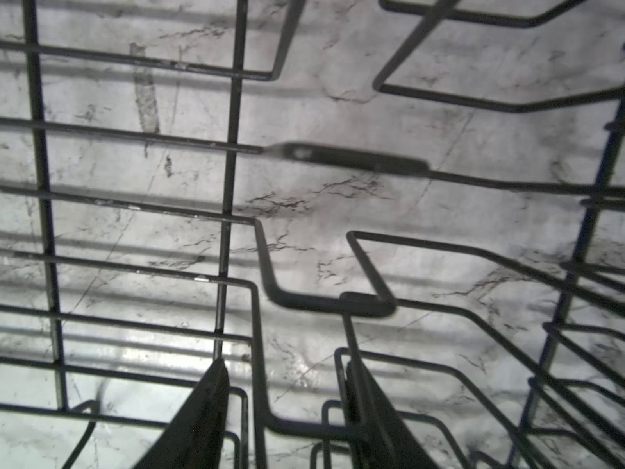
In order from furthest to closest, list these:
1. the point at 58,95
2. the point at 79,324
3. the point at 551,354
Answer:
the point at 551,354, the point at 79,324, the point at 58,95

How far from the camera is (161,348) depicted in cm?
14.1

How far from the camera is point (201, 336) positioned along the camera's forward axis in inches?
5.48

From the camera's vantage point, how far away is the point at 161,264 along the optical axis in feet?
0.428

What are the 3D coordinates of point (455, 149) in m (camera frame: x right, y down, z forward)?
(0.067, -0.038, 0.131)

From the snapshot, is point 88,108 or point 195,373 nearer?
point 88,108

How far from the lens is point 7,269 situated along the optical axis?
124mm

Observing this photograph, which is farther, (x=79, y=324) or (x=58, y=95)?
(x=79, y=324)

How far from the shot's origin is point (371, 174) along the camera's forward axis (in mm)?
130

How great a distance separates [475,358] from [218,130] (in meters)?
0.177

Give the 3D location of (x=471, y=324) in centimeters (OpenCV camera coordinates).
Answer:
(8.4, 4.4, 15.2)

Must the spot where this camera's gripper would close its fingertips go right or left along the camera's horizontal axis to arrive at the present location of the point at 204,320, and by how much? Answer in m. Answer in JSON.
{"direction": "left", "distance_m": 0.048}

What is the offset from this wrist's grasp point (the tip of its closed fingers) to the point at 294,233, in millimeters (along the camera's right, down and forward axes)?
(2, -48, 37)

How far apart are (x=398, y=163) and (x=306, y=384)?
12.3cm

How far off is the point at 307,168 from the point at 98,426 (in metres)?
0.190

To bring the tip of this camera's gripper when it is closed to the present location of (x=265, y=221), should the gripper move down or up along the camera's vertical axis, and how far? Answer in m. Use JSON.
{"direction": "up", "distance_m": 0.054}

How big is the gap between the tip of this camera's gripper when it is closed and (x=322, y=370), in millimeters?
63

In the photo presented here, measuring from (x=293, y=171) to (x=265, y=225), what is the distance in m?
0.029

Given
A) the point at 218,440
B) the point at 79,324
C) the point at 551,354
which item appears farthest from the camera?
the point at 551,354

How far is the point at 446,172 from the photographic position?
0.435 feet

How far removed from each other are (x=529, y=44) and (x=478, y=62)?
0.87 inches

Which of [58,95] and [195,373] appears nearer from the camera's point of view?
[58,95]

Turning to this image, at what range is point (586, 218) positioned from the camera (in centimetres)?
14.4

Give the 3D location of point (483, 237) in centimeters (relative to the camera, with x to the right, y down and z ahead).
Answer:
(8.4, 0.1, 14.2)

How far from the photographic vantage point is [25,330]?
13.2cm

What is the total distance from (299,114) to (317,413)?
0.508ft

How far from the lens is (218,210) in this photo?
127 mm
